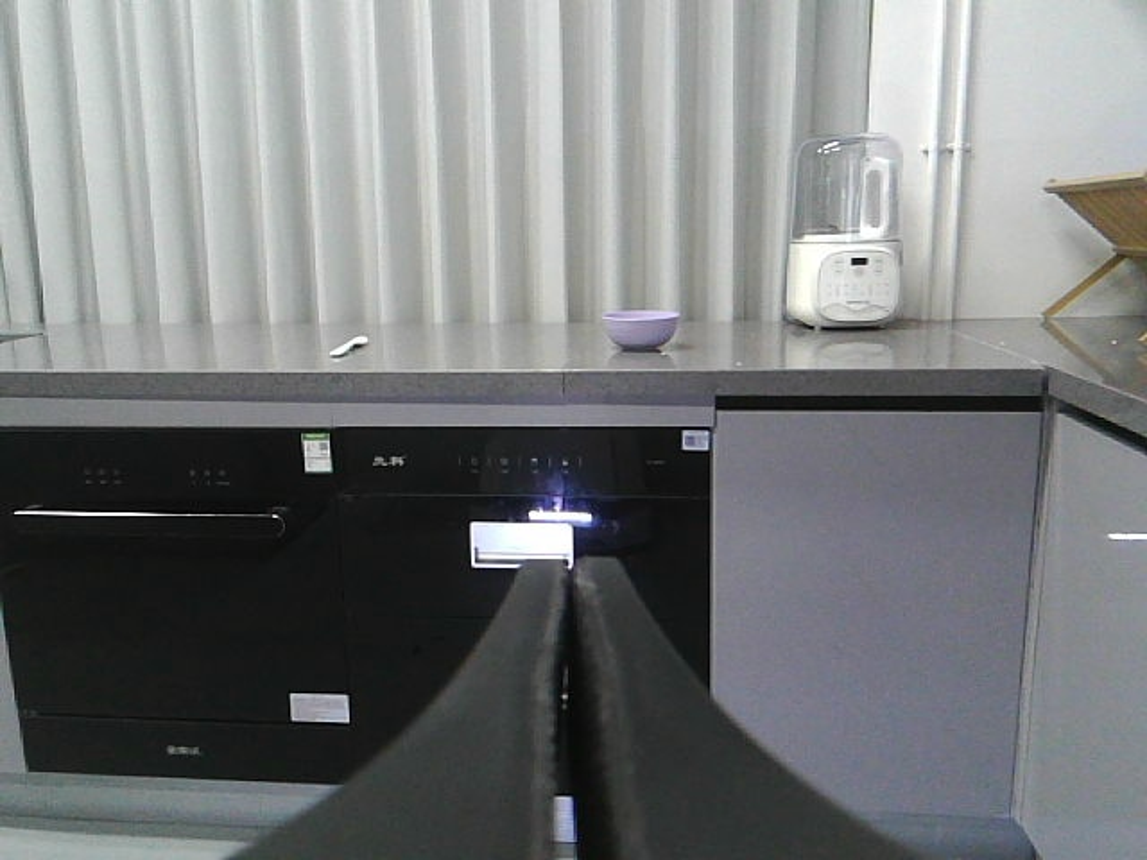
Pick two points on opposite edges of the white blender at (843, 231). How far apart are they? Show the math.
Physical size: about 21.6 cm
Opposite edges: (793, 231), (898, 231)
Size in pixels = 898 - 793 = 105 px
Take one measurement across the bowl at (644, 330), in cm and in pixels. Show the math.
Physical size: about 11.2 cm
Opposite edges: (606, 330), (674, 330)
Size in pixels = 674 - 606 = 68 px
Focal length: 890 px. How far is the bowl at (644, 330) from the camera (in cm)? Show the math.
Distance from the camera = focal length * physical size / size in pixels = 890 * 11.2 / 68 = 146.6 cm
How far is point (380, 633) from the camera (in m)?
1.43
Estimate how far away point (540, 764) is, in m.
0.07
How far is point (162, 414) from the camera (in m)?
1.39
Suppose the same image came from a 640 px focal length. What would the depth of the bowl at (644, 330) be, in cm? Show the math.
Distance from the camera = focal length * physical size / size in pixels = 640 * 11.2 / 68 = 105.4 cm
